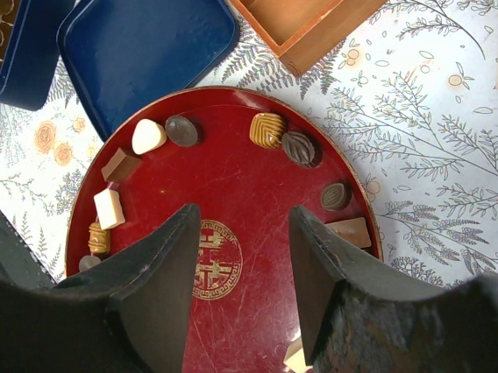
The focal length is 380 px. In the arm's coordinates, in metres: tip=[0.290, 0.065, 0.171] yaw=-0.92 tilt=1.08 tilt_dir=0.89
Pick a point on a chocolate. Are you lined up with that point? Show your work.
Chocolate: at (336, 193)
Spot straight below the gripper: (332, 220)
Error right in the picture ~ 0.007 m
Error up in the picture ~ 0.020 m
Picture right, in the arm's axes = (cos(yaw), sin(yaw)) = (cos(-0.92), sin(-0.92)) = (0.606, -0.796)
Picture up, in the arm's axes = (-sin(yaw), cos(yaw)) = (0.796, 0.606)
Move = error right * picture right + error up * picture up = 0.007 * (0.606, -0.796) + 0.020 * (0.796, 0.606) = (0.020, 0.007) m
New position = tip + move = (0.290, 0.065) + (0.020, 0.007) = (0.310, 0.072) m
Length of the move = sqrt(0.020**2 + 0.007**2) = 0.021 m
Lined up (within 0.02 m)? 0.021 >= 0.02, so no
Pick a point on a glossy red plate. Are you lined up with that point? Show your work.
Glossy red plate: at (227, 175)
Spot straight below the gripper: (332, 220)
Error right in the picture ~ -0.090 m
Error up in the picture ~ 0.041 m
Picture right, in the arm's axes = (cos(yaw), sin(yaw)) = (cos(-0.92), sin(-0.92)) = (0.606, -0.796)
Picture up, in the arm's axes = (-sin(yaw), cos(yaw)) = (0.796, 0.606)
Move = error right * picture right + error up * picture up = -0.090 * (0.606, -0.796) + 0.041 * (0.796, 0.606) = (-0.022, 0.096) m
New position = tip + move = (0.290, 0.065) + (-0.022, 0.096) = (0.268, 0.161) m
Length of the move = sqrt((-0.022)**2 + 0.096**2) = 0.098 m
Lined up (within 0.02 m)? 0.098 >= 0.02, so no
